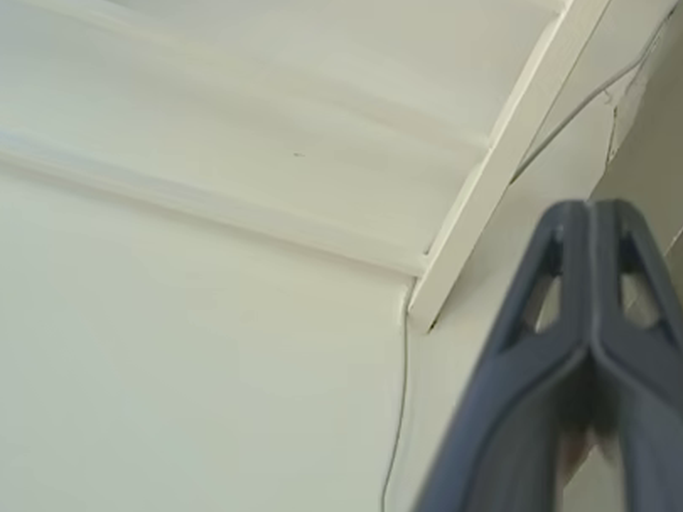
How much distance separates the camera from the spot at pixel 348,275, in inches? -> It's roughly 42.8 inches from the lens.
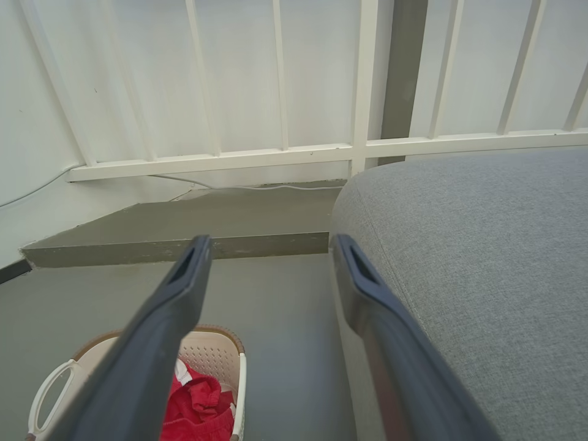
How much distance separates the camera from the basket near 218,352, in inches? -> It's roughly 18.9 inches from the lens.
